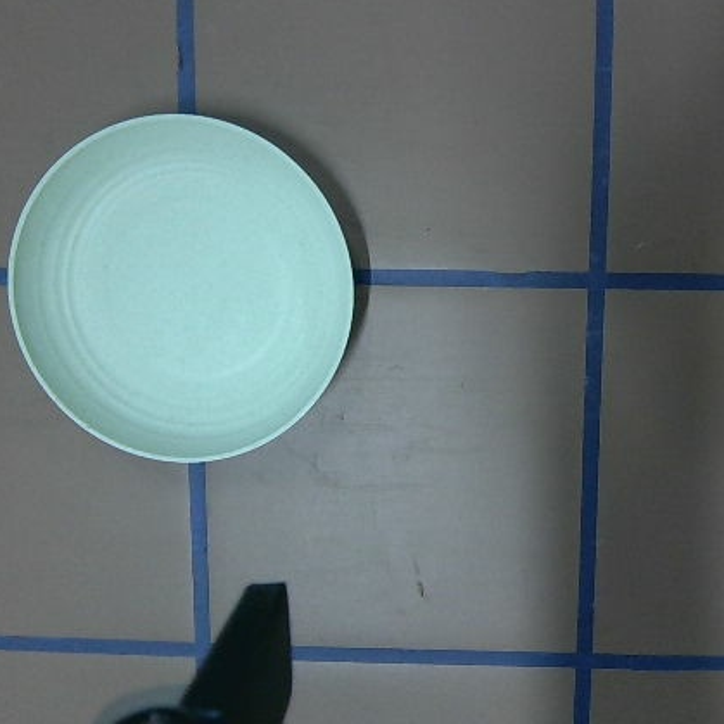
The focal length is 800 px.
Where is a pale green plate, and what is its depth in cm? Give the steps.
Location: (182, 279)
Endpoints: (180, 114), (180, 460)
Size in pixels = 460 - 114 = 346 px
Real size ≈ 19.8 cm
Distance from the camera = focal length · real size / size in pixels = 800 · 19.8 / 346 = 45.8 cm
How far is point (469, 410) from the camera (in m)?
0.484
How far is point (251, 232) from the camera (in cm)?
47.2
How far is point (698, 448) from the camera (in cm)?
48.3
